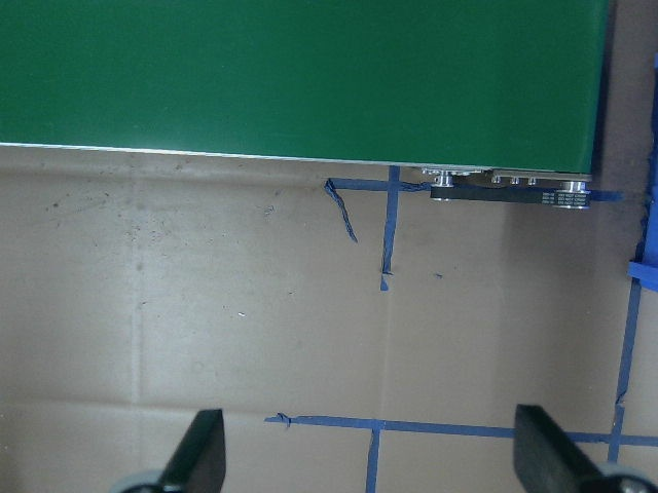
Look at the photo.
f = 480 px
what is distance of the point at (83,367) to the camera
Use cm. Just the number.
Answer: 49.1
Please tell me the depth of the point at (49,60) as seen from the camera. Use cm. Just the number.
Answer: 38.8
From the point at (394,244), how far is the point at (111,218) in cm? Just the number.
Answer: 27.9
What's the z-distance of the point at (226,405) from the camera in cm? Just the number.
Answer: 49.0
